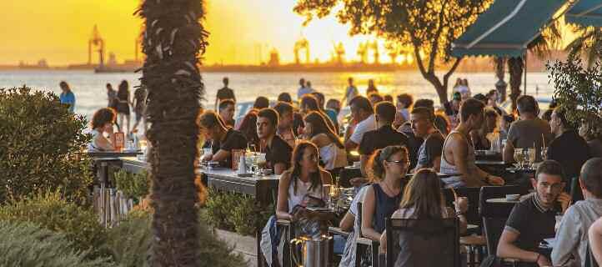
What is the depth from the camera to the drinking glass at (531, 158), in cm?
1298.4
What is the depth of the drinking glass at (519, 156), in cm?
1295.3
